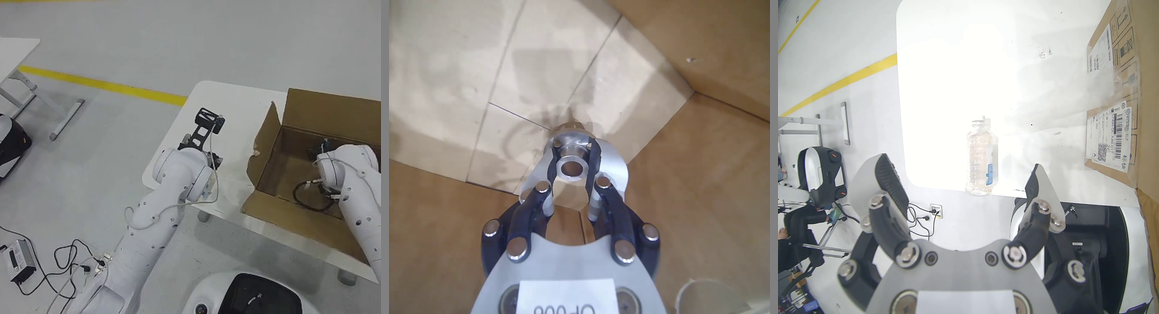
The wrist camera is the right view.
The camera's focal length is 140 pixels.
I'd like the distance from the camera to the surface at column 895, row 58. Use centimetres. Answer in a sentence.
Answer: The surface at column 895, row 58 lies at roughly 115.3 centimetres from the camera.
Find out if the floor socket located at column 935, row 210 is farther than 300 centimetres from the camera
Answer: no
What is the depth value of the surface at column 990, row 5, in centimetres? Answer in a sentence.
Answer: In camera coordinates, the surface at column 990, row 5 has a depth of 32.3 centimetres.
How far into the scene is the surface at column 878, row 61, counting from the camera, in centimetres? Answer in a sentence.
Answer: In this image, the depth of the surface at column 878, row 61 is roughly 122.0 centimetres.
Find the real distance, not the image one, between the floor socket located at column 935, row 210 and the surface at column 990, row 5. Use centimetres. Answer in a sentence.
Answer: The segment joining the floor socket located at column 935, row 210 and the surface at column 990, row 5 has a length of 119.6 centimetres.
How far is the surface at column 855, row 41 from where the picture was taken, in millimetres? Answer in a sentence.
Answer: The estimated depth of the surface at column 855, row 41 from the camera is 1314 millimetres.
